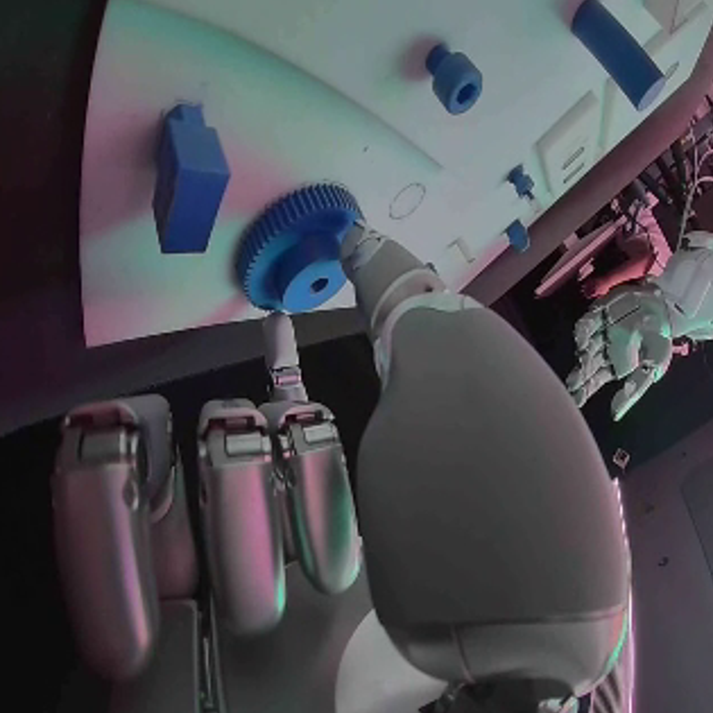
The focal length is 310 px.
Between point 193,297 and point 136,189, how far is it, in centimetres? about 5.8 cm
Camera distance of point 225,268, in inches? about 4.8 in
